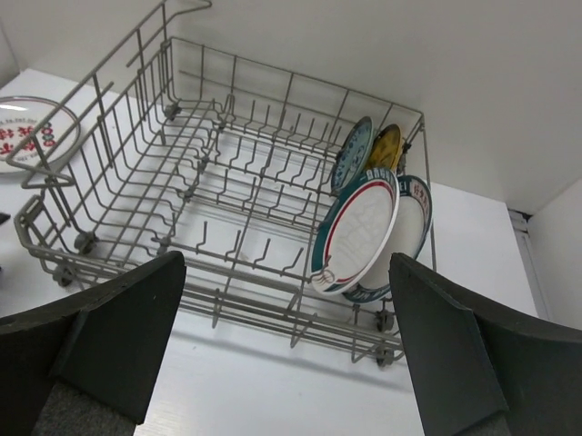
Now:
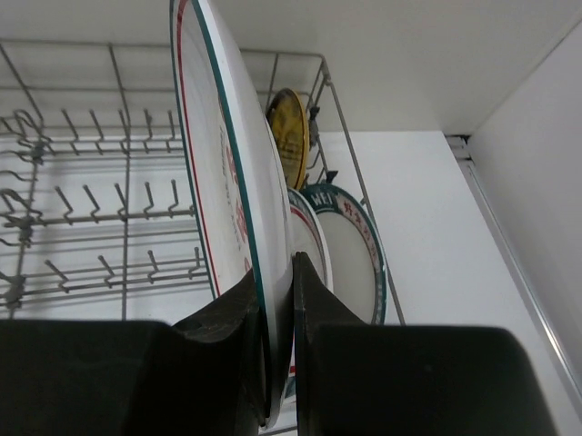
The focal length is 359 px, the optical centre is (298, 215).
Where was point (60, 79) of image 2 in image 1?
[256, 86]
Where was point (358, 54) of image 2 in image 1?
[449, 119]
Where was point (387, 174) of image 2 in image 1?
[450, 217]
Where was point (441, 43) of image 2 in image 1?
[513, 126]
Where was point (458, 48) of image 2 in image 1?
[527, 134]
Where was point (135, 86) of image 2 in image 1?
[293, 102]
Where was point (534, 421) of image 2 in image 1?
on the gripper
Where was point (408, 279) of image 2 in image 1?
hidden
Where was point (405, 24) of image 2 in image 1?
[487, 105]
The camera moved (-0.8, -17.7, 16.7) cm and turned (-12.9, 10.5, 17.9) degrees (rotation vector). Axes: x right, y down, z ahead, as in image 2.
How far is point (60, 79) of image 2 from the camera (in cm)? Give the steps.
Match in image 1: (256, 86)
Lens distortion: small
With the camera's turn undone = (256, 86) rotated by (12.9, -10.5, -17.9) degrees = (120, 11)
Parallax in y = 11 - 79 = -68 px
Pixels from centre = 11 - 215 = -204 px
Depth = (focal length × move down - pixels from centre × move ahead) / parallax = (359 × (-17.7) - (-204) × 16.7) / (-68) = (-6354.3 - (-3406.8)) / (-68) = -2947.5 / (-68) = 43.3 cm
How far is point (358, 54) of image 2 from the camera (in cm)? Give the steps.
Match in image 1: (449, 119)
Lens distortion: small
With the camera's turn undone = (449, 119) rotated by (12.9, -10.5, -17.9) degrees = (338, -1)
Parallax in y = -1 - 54 = -55 px
Pixels from centre = -1 - 215 = -216 px
Depth = (focal length × move down - pixels from centre × move ahead) / parallax = (359 × (-17.7) - (-216) × 16.7) / (-55) = (-6354.3 - (-3607.2)) / (-55) = -2747.1 / (-55) = 49.9 cm
